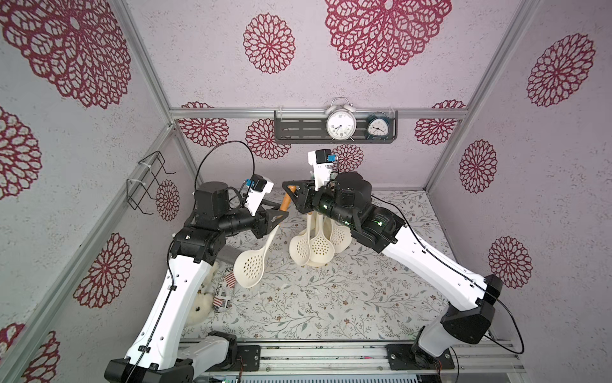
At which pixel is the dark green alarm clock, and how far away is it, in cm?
(378, 127), 91.5 cm
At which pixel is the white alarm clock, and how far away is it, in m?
(341, 122), 0.887 m
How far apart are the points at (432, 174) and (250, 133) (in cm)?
91.1
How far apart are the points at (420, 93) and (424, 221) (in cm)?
55.1
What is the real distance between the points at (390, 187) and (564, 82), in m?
0.713
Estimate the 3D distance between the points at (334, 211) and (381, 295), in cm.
53.8
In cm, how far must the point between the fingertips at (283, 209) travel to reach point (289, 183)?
9.7
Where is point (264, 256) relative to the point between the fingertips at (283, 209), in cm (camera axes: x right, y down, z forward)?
-6.2, 13.7, 4.6
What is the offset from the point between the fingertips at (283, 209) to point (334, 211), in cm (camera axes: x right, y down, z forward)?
12.1, 0.4, -13.6
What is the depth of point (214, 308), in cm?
83.1
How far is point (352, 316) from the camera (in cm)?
84.3
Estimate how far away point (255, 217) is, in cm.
56.2
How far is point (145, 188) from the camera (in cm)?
78.1
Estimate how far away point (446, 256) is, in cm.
45.1
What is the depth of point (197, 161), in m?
1.141
